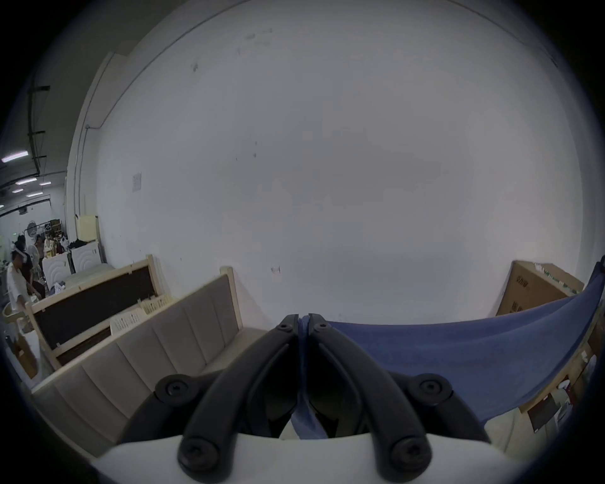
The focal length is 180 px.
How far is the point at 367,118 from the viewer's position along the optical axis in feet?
1.888

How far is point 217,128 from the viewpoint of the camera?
75.7 cm

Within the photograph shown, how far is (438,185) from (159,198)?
162.0 cm

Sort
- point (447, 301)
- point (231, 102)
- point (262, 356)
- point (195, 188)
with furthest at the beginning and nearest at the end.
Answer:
point (195, 188)
point (231, 102)
point (447, 301)
point (262, 356)

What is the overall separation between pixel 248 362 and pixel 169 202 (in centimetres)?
127.9

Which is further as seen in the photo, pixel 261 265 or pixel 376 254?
pixel 261 265

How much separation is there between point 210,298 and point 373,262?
73.2 centimetres

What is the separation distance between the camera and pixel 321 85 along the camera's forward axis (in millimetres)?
585

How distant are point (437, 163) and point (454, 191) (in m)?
0.132

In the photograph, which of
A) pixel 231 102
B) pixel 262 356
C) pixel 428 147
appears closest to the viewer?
pixel 262 356

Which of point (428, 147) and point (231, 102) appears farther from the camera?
point (231, 102)

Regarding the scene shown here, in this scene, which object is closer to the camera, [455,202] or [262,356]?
[262,356]

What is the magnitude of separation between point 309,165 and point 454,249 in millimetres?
715

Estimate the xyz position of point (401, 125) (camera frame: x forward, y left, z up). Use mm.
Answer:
(541, -394, 467)

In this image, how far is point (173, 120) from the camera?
830 millimetres

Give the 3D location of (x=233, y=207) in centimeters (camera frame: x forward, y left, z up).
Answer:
(82.4, 34.1, 17.2)

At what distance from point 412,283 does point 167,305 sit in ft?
3.278

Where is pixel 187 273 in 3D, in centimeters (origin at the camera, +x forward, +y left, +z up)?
(103.0, 77.4, -20.4)

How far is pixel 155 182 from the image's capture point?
972 mm

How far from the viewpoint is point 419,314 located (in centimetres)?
68.5

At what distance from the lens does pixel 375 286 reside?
0.720 metres

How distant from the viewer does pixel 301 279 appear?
80.6 centimetres

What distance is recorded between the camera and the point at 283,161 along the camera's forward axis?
710 millimetres
